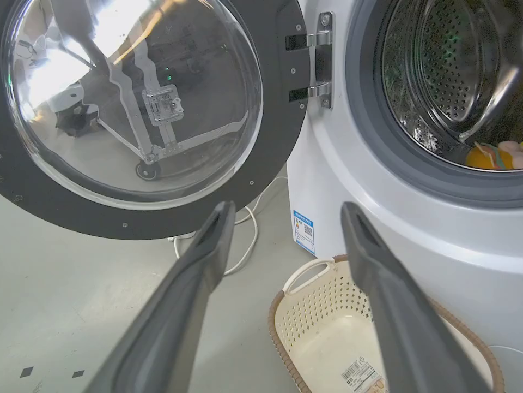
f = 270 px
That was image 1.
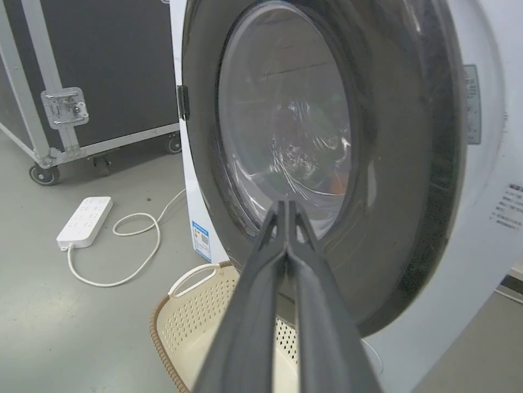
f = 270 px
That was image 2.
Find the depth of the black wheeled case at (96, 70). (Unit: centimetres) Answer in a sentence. Along the camera's viewing axis, the black wheeled case at (96, 70) is 96.0 cm out.
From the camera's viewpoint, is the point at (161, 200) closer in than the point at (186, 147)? nope
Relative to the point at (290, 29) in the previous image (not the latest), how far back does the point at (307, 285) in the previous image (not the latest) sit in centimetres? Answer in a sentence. From the viewpoint, the point at (307, 285) in the previous image (not the latest) is farther than the point at (290, 29) in the previous image (not the latest) by approximately 12.1 cm.
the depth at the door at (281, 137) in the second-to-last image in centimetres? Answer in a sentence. The distance from the camera to the door at (281, 137) in the second-to-last image is 44.0 cm.
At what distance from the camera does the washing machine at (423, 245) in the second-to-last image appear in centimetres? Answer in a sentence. The depth of the washing machine at (423, 245) in the second-to-last image is 39.3 cm.
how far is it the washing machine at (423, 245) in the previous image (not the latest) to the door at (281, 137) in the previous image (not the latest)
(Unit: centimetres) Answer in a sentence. The 3D distance between the washing machine at (423, 245) in the previous image (not the latest) and the door at (281, 137) in the previous image (not the latest) comes to 28.0 cm.
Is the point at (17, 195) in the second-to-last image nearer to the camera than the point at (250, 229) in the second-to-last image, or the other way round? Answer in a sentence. Out of the point at (250, 229) in the second-to-last image and the point at (17, 195) in the second-to-last image, closest to the camera is the point at (17, 195) in the second-to-last image.
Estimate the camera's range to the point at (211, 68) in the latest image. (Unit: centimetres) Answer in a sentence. From the lens, the point at (211, 68) in the latest image is about 44.6 cm away.
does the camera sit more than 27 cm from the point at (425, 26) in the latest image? nope
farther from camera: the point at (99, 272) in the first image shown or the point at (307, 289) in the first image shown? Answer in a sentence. Between the point at (99, 272) in the first image shown and the point at (307, 289) in the first image shown, the one lying at greater depth is the point at (99, 272) in the first image shown.
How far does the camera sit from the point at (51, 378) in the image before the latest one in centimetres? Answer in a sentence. The range from the camera to the point at (51, 378) in the image before the latest one is 54.9 cm.
